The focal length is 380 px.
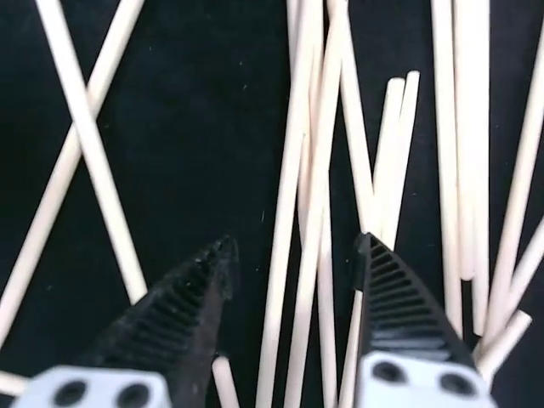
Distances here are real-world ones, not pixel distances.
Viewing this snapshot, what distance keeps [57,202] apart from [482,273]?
0.151m

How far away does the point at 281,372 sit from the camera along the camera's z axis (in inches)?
5.74

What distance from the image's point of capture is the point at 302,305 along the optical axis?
140mm

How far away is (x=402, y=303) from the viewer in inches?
3.77

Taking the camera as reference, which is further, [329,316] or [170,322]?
[329,316]

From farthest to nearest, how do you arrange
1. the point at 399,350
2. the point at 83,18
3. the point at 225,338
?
the point at 225,338, the point at 83,18, the point at 399,350

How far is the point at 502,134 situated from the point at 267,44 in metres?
0.088

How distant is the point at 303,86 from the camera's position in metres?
0.125

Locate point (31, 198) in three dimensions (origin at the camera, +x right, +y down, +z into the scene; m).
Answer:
(-0.076, 0.000, 0.126)

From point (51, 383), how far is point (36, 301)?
70mm

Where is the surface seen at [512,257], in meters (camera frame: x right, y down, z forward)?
(0.091, 0.022, 0.144)

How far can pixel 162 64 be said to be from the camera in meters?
0.122

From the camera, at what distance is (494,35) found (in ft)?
0.425

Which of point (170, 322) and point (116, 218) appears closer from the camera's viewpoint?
point (170, 322)

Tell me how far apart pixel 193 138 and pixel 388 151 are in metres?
0.066

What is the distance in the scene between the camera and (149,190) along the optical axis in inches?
5.07

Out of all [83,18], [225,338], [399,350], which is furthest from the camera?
[225,338]

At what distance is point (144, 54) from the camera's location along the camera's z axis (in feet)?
0.398

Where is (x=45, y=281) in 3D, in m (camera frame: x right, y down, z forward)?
(-0.075, 0.028, 0.131)

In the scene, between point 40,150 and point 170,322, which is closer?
point 170,322

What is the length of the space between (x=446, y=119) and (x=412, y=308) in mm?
71

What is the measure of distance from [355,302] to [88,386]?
0.095m

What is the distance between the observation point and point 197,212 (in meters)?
0.132
